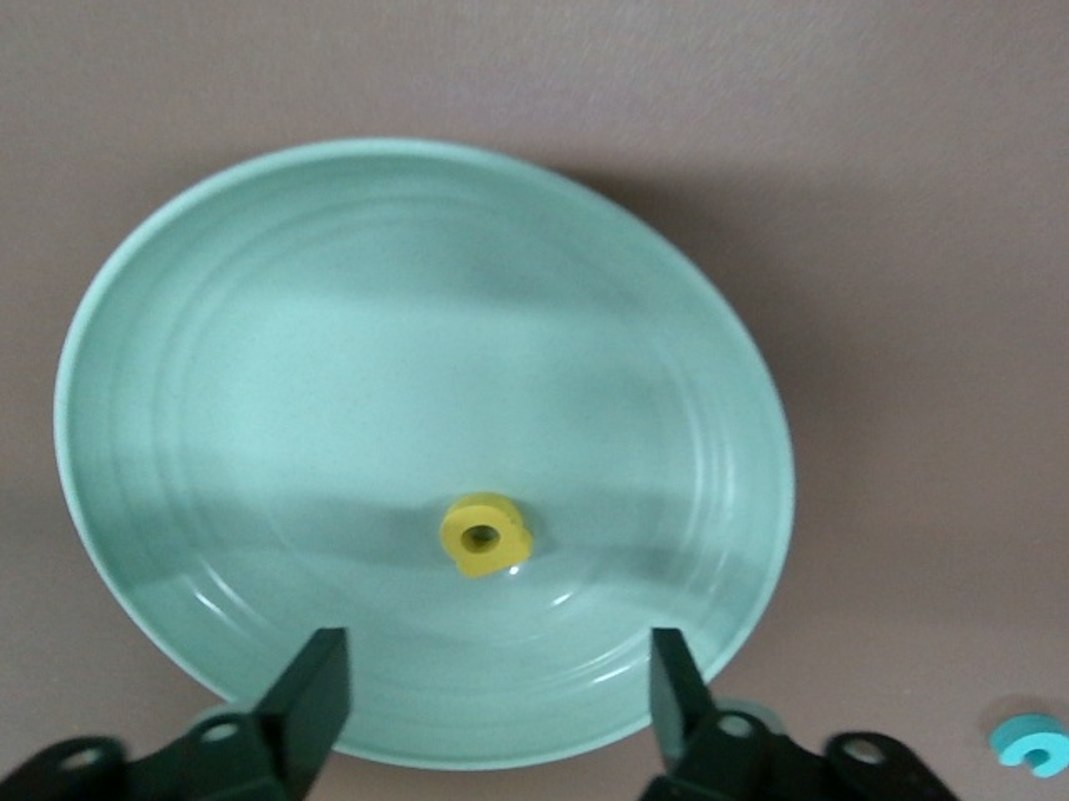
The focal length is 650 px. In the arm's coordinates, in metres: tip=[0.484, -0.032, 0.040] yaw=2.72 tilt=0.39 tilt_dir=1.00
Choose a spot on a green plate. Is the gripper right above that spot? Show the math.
Green plate: pixel (354, 334)
Spot straight below the gripper: (512, 555)
Offset right in the image ≈ -0.042 m
Offset up in the image ≈ 0.068 m
Image right, in the arm's axes = (cos(yaw), sin(yaw)) = (cos(2.72), sin(2.72)) = (-0.912, 0.409)
Image up, in the arm's axes = (-sin(yaw), cos(yaw)) = (-0.409, -0.912)
Move = offset right × image right + offset up × image up = -0.042 × (-0.912, 0.409) + 0.068 × (-0.409, -0.912) = (0.010, -0.079) m
New position = tip + move = (0.484, -0.032) + (0.010, -0.079) = (0.494, -0.111) m
Length of the move = √(0.010² + (-0.079)²) = 0.080 m
Lined up (within 0.02 m)? 0.080 ≥ 0.02, so no
